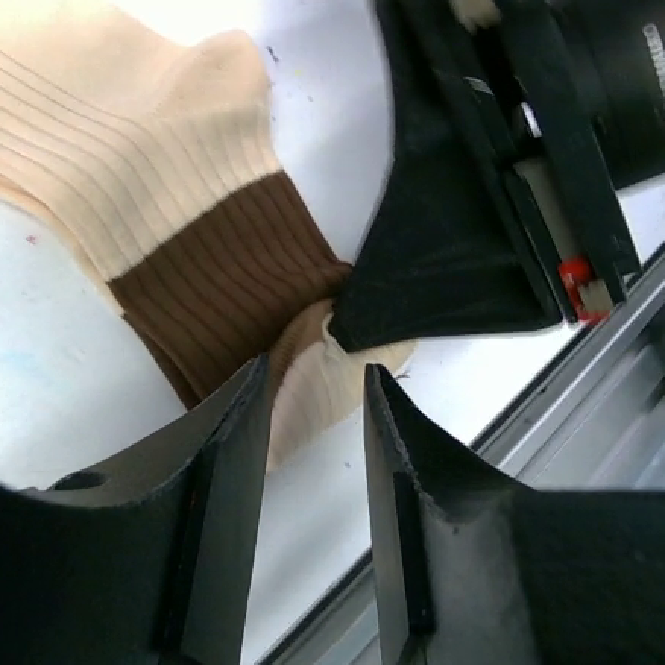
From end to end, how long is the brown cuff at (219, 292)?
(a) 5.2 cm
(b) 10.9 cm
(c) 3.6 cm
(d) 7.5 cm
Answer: d
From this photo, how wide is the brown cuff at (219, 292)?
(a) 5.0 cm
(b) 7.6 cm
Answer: a
